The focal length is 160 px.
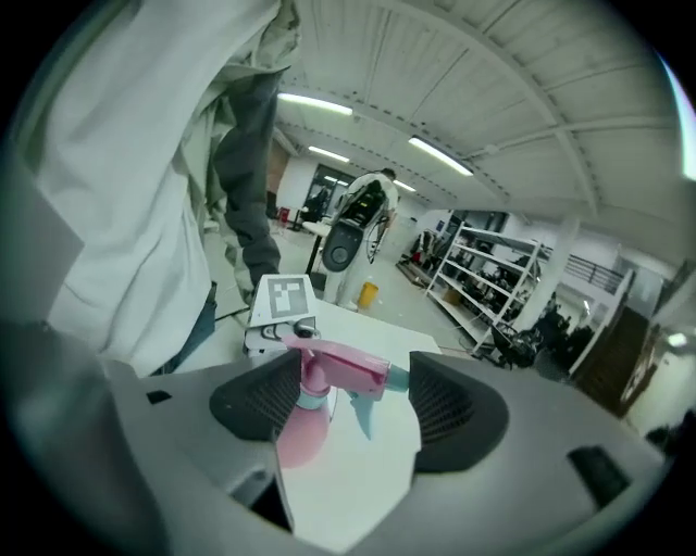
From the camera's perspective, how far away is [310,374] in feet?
0.319

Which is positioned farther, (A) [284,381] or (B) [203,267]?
(B) [203,267]

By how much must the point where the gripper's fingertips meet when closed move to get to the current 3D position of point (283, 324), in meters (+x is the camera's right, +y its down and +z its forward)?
(-0.081, 0.012, 0.089)

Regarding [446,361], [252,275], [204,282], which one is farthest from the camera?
[252,275]

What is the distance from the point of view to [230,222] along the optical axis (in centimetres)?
23.4

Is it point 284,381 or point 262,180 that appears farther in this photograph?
point 262,180

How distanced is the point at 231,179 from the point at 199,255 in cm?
12.7

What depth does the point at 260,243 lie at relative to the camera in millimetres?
259

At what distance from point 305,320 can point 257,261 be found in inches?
5.58

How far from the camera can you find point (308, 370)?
97 mm

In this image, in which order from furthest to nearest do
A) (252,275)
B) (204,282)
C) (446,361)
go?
1. (252,275)
2. (204,282)
3. (446,361)

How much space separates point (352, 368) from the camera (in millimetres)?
89

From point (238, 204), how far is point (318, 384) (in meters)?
0.283

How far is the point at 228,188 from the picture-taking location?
8.29 inches

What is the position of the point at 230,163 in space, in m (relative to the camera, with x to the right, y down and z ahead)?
(-0.187, -0.169, 0.190)

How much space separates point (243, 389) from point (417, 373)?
0.082 m

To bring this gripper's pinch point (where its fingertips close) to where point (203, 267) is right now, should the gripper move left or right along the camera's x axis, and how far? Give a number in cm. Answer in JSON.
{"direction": "left", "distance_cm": 20.4}

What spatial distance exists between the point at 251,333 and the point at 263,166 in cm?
26.1

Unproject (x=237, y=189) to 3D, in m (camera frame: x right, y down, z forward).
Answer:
(-0.184, -0.136, 0.217)

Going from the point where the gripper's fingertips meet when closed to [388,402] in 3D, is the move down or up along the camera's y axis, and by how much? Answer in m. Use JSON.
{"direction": "down", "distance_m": 0.208}

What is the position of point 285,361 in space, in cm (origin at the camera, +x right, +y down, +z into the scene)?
(-3.3, 4.4, 7.3)

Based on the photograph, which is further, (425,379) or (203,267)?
(203,267)

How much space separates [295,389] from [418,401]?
0.071 m

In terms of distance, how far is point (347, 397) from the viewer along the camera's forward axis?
10.45 inches

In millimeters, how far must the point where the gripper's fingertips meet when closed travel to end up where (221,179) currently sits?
296

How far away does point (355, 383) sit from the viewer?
91mm

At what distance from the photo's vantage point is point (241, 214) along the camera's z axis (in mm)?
236
